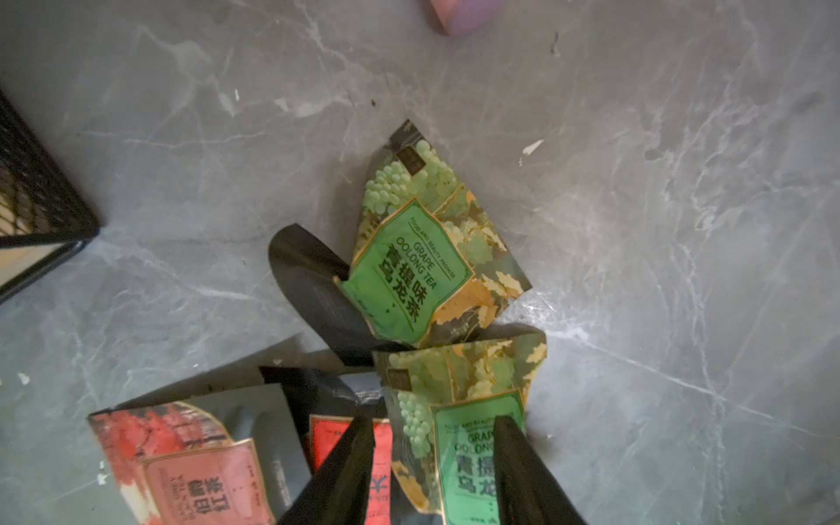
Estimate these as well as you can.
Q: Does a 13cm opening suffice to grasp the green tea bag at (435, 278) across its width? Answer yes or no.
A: yes
